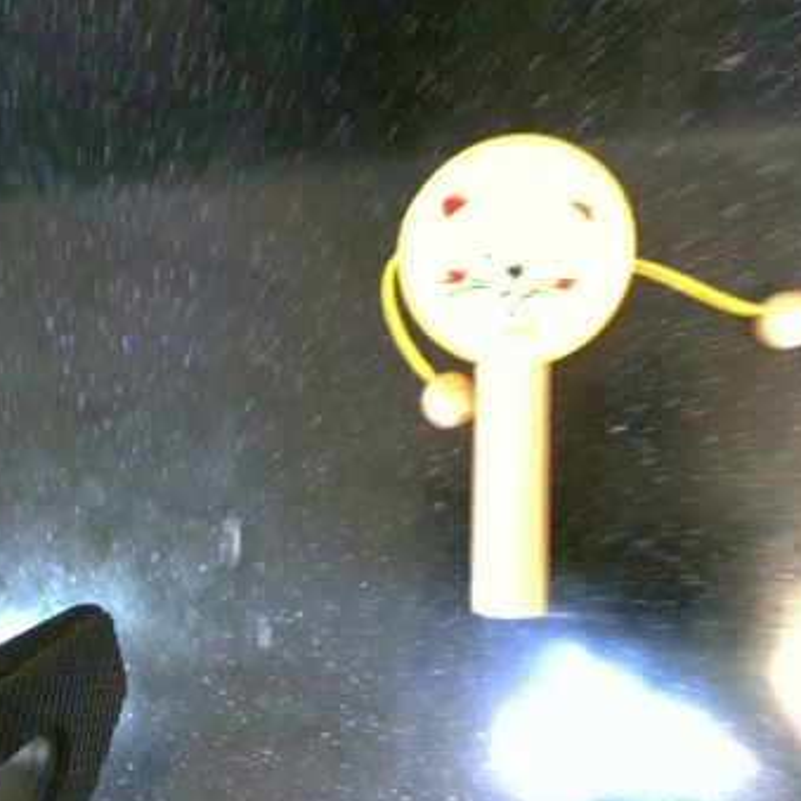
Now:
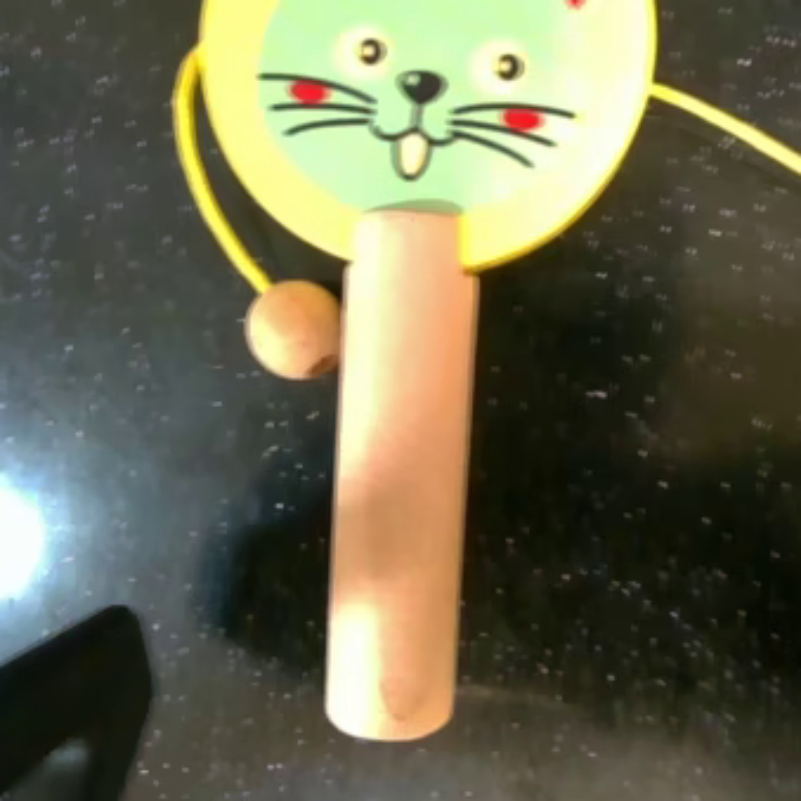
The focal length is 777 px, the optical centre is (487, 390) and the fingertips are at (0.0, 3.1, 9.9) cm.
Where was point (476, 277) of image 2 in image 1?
[547, 366]
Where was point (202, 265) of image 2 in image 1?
[393, 368]
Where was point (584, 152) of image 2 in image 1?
[601, 298]
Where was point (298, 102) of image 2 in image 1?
[453, 279]
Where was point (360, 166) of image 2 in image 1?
[485, 311]
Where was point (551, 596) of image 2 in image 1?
[601, 551]
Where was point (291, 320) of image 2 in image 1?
[448, 393]
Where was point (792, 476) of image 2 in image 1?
[736, 469]
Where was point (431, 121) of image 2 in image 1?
[520, 286]
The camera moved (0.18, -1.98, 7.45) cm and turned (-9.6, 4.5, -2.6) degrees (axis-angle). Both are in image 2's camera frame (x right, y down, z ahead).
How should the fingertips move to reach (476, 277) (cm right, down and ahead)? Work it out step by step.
Match in image 1: (547, 366)
Lens distortion: small
Corrected for the turn = (547, 366) rotated by (9.6, -4.5, 2.6) degrees = (490, 235)
Disparity in y = 235 − 277 = -42 px
Pixels from centre = 235 − 390 = -155 px
Depth = (focal length × move down − pixels from centre × move ahead) / disparity = (777 × (-1.98) − (-155) × 7.45) / (-42) = (-1538.46 − (-1154.75)) / (-42) = -383.71 / (-42) = 9.1 cm
Right of the camera = (x − centre x) × depth / focal length = (476 − 487) × 9.1 / 777 = -0.1 cm
Down from the camera = (y − centre y) × depth / focal length = (277 − 390) × 9.1 / 777 = -1.3 cm
From the fingertips = (right, down, depth) − fingertips = (-0.1, -1.3, 9.1) − (0.0, 3.1, 9.9) = (-0.1, -4.4, -0.8) cm
If I closed now, would that point be between the fingertips? no
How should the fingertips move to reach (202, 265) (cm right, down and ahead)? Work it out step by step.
Match in image 1: (393, 368)
Lens distortion: small
Corrected for the turn = (393, 368) rotated by (9.6, -4.5, 2.6) degrees = (332, 229)
Disparity in x = 332 − 202 = 130 px
Pixels from centre = 332 − 487 = -155 px
Depth = (focal length × move right − pixels from centre × move ahead) / disparity = (777 × 0.18 − (-155) × 7.45) / 130 = (139.86 − (-1154.75)) / 130 = 1294.61 / 130 = 10.0 cm
Right of the camera = (x − centre x) × depth / focal length = (202 − 487) × 10.0 / 777 = -3.7 cm
Down from the camera = (y − centre y) × depth / focal length = (265 − 390) × 10.0 / 777 = -1.6 cm
From the fingertips = (right, down, depth) − fingertips = (-3.7, -1.6, 10.0) − (0.0, 3.1, 9.9) = (-3.7, -4.7, 0.1) cm
If I closed now, would that point be between the fingertips? no
